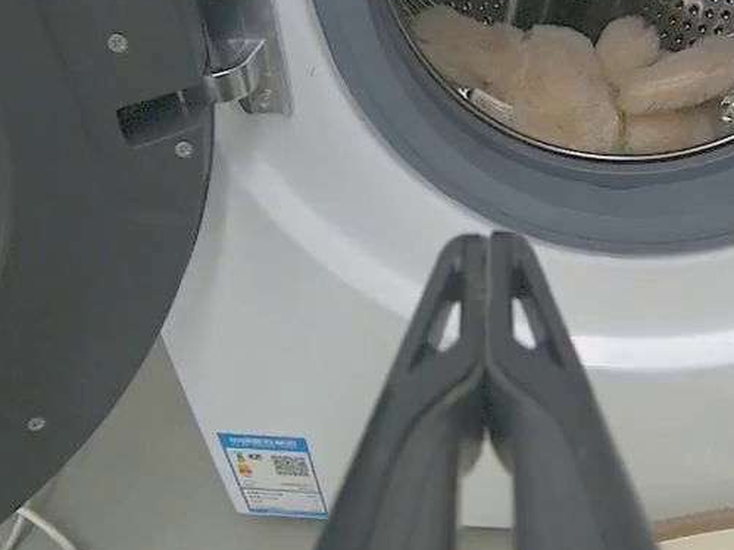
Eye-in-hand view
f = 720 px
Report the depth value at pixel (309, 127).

16 inches

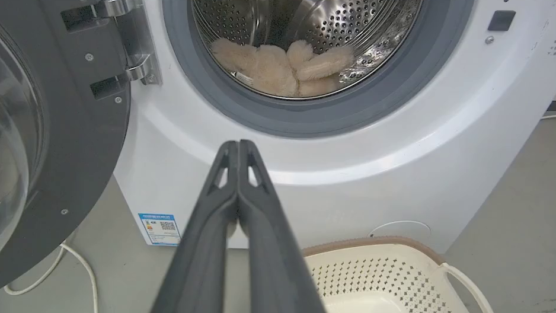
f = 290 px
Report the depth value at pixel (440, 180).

18 inches

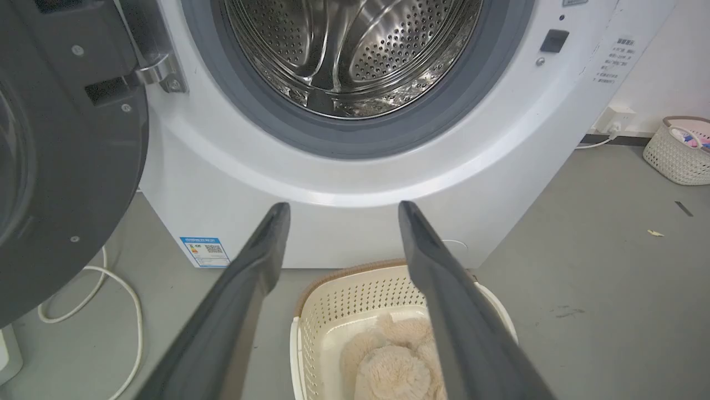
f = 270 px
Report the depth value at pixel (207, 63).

11 inches

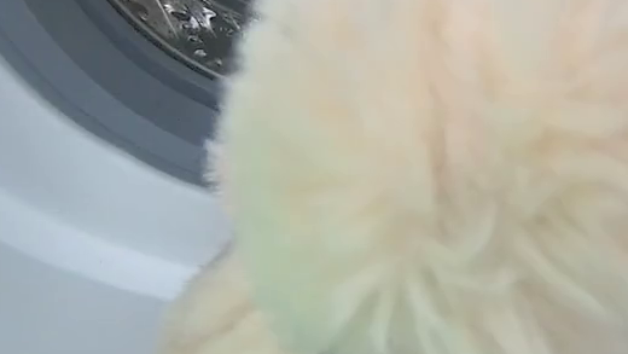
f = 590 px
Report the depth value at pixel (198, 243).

16 inches

